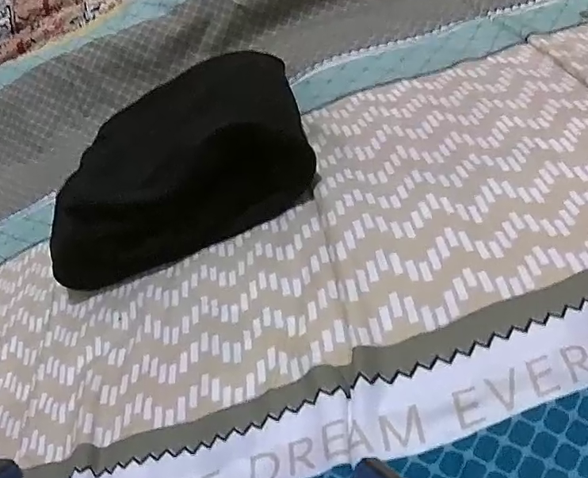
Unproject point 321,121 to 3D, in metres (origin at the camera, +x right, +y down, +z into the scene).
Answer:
(0.023, -0.093, 0.468)

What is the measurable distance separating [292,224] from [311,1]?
0.374m

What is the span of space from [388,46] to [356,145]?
0.573ft

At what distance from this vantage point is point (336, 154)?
422 millimetres

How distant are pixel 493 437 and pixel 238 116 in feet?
0.842

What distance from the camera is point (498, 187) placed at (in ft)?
1.108

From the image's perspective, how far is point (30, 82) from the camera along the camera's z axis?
0.685 meters

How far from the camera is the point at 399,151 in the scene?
398mm

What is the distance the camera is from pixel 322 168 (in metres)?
0.415

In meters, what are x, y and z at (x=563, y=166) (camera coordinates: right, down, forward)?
(0.164, -0.047, 0.330)

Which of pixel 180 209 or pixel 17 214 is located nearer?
pixel 180 209

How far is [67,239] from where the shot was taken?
0.396m

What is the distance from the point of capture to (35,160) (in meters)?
0.656

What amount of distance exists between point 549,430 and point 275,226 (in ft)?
0.769

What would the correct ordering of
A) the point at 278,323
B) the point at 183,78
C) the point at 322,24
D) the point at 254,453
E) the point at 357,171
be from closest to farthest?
the point at 254,453
the point at 278,323
the point at 357,171
the point at 183,78
the point at 322,24

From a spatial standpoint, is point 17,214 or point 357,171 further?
point 17,214

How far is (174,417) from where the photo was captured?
0.966 feet

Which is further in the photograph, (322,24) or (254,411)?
(322,24)

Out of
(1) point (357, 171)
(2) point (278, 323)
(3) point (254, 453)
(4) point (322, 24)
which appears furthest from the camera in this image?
(4) point (322, 24)

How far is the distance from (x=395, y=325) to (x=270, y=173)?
0.150 meters

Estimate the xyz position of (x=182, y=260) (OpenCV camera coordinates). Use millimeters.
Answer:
(-78, 15, 411)

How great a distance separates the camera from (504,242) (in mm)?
300

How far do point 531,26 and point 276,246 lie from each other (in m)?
0.325
